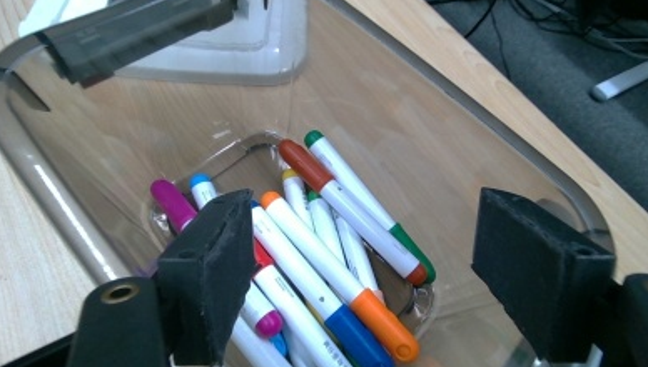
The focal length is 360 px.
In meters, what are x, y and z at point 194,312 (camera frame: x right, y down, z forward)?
(-0.024, 0.024, 0.068)

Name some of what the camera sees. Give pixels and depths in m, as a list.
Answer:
- tub (446, 129): 0.195 m
- markers (331, 262): 0.226 m

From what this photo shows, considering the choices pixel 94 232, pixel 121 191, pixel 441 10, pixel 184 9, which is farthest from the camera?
pixel 441 10

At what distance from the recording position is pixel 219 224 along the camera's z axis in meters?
0.081

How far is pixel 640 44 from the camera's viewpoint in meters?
1.562

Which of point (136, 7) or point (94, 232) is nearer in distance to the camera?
point (94, 232)

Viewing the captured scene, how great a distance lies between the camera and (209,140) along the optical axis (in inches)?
11.49

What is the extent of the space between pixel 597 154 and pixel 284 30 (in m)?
1.423

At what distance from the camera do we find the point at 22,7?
0.333 metres

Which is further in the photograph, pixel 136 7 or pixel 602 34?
pixel 602 34

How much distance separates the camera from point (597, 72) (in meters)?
1.460

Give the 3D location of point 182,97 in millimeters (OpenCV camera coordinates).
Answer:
(-118, -72, 308)

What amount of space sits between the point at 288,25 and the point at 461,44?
24.4cm

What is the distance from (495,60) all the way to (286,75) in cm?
140.6

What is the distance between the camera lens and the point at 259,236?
0.229 meters

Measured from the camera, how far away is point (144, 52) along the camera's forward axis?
18.9 cm

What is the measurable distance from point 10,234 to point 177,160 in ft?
0.369

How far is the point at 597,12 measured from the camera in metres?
1.374
